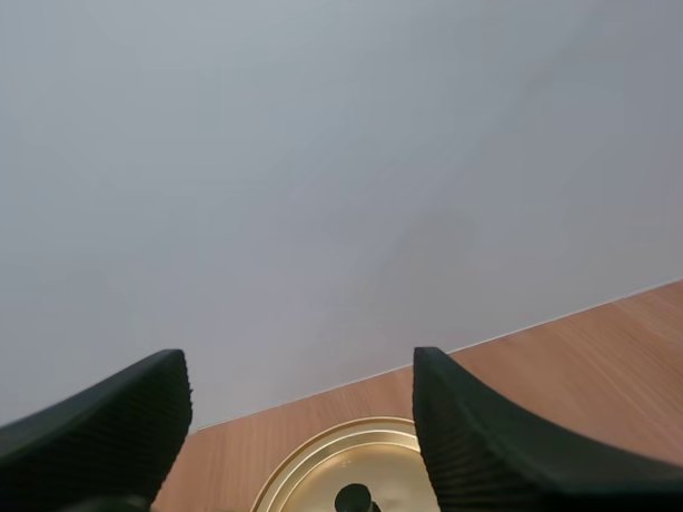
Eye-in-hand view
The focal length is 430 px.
The distance from the camera to the point at (337, 247) comes out to 0.40 m.
Relative to the camera, the point at (191, 333) sits at a depth of 0.42 m.
The camera depth at the point at (675, 360) is 0.40 m.
The distance from the camera to the point at (677, 234) minus the distance to the point at (253, 166) comes out to 0.11 m.
The z-distance from the camera to the point at (611, 18) is 0.36 m.
From the lens, the point at (303, 427) is about 0.44 m away.
In the real scene, the point at (191, 333) and the point at (303, 427) are separated by 0.15 m, point to point.
The distance from the point at (253, 166) to the point at (337, 247) is 0.11 m.
